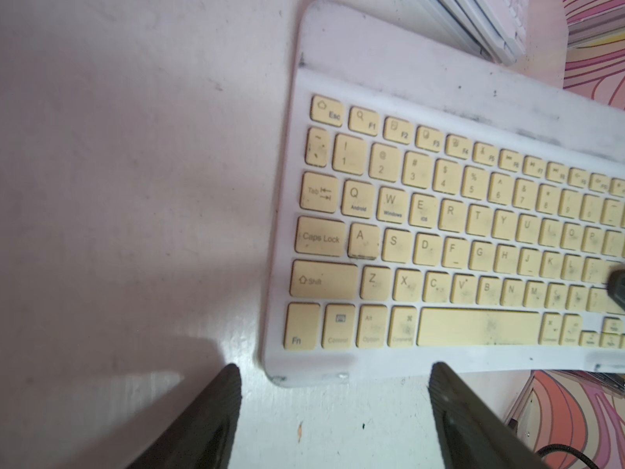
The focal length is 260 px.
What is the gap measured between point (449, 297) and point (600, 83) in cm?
72.3

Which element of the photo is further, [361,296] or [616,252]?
[616,252]

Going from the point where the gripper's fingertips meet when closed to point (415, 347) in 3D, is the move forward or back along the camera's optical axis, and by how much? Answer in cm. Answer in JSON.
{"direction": "forward", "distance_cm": 3.0}

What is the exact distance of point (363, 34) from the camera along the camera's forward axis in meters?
0.111

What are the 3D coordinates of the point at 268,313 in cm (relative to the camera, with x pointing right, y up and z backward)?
(-1.7, -2.9, -10.7)

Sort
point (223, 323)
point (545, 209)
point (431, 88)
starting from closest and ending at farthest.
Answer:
1. point (223, 323)
2. point (431, 88)
3. point (545, 209)

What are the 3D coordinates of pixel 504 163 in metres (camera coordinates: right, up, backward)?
(0.104, 0.036, -0.132)

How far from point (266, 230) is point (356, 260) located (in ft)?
0.134

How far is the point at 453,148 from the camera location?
124mm

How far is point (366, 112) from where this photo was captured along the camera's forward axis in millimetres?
112

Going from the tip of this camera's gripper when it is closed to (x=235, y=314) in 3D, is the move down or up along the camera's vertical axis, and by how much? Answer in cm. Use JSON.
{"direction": "up", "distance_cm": 2.1}

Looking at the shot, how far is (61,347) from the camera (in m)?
0.073

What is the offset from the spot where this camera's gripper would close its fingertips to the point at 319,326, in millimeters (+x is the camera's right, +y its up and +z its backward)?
(-5, 12, -18)

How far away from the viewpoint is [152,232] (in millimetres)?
82

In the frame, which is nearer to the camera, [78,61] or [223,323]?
[78,61]

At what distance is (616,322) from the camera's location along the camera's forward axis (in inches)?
6.24

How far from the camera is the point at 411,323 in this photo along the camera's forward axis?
0.124 meters

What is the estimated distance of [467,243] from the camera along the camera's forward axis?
130mm

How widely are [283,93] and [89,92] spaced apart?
0.192ft

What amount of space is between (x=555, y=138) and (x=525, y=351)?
11.8cm

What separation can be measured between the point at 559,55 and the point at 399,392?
2.157 feet

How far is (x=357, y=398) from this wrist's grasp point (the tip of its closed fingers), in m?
0.075

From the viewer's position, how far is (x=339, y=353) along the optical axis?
4.56 inches

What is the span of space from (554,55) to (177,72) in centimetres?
63.0

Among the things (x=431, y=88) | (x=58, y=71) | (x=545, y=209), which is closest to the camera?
(x=58, y=71)

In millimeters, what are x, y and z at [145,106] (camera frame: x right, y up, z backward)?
(-47, 34, -78)

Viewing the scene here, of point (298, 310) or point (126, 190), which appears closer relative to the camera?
point (126, 190)
